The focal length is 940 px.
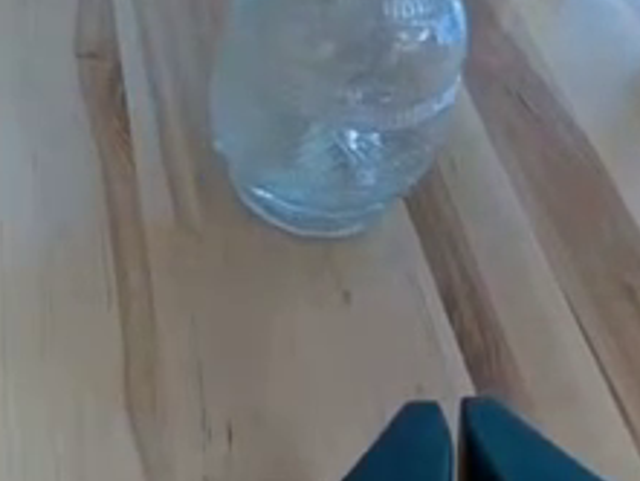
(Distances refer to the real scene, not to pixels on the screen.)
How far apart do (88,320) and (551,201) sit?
6.69 inches

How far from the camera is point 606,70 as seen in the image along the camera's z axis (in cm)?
40.5

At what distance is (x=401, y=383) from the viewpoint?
10.57 inches

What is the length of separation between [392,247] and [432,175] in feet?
0.14

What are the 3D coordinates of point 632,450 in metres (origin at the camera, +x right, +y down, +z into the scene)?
(0.092, 0.062, 0.269)

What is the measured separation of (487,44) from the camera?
1.306 feet

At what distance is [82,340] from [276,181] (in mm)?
73

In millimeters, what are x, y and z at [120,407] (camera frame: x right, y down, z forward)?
(-52, 43, 245)

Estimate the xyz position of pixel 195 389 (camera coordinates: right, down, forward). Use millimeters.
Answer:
(-33, 40, 253)

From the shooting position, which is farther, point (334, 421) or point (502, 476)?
point (334, 421)

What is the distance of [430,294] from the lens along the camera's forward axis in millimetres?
294

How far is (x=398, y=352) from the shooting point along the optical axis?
0.28 metres

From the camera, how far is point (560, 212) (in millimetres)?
335

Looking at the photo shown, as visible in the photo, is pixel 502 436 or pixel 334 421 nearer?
pixel 502 436

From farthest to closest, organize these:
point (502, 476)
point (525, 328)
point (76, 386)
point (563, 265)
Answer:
point (563, 265)
point (525, 328)
point (76, 386)
point (502, 476)

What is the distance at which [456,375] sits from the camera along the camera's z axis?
10.79 inches

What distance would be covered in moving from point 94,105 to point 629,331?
0.633 feet

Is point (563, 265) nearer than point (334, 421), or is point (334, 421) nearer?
point (334, 421)

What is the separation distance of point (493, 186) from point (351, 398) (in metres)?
0.11

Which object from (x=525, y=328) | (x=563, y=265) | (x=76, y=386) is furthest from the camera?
(x=563, y=265)

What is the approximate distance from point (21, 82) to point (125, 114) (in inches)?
1.43

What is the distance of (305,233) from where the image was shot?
299mm

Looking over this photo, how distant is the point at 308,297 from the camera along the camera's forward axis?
0.930 ft
